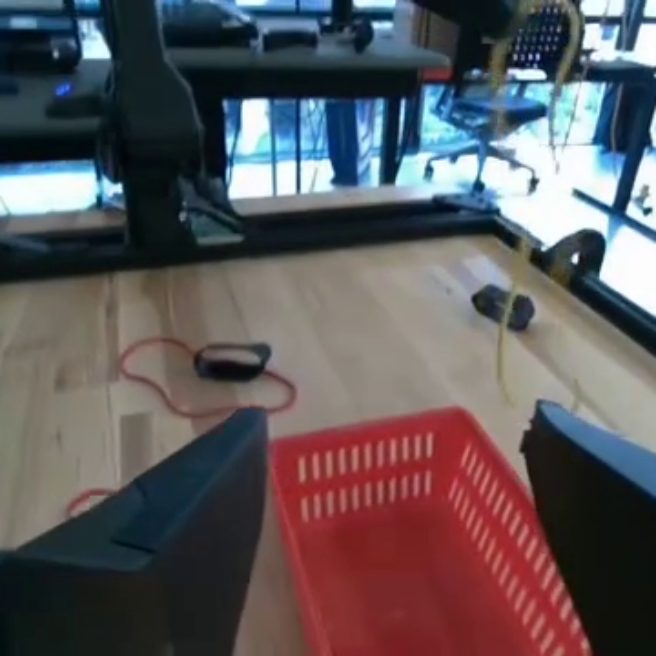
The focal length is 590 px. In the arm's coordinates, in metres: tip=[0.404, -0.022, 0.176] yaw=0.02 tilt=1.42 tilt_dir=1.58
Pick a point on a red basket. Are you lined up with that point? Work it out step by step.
Red basket: pixel (420, 558)
Spot straight below the gripper: below the picture
Gap right in the picture ≈ 0.030 m
Gap up in the picture ≈ 0.120 m
Picture right, in the arm's axes = (cos(yaw), sin(yaw)) = (cos(0.02), sin(0.02)) = (1.000, 0.020)
Picture up, in the arm's axes = (-sin(yaw), cos(yaw)) = (-0.020, 1.000)
Move = gap right · picture right + gap up · picture up = 0.030 · (1.000, 0.020) + 0.120 · (-0.020, 1.000) = (0.028, 0.121) m
Target = tip + move = (0.404, -0.022) + (0.028, 0.121) = (0.432, 0.099) m
Distance to move = √(0.028² + 0.121²) = 0.124 m
Lined up (within 0.02 m)? 0.124 ≥ 0.02, so no
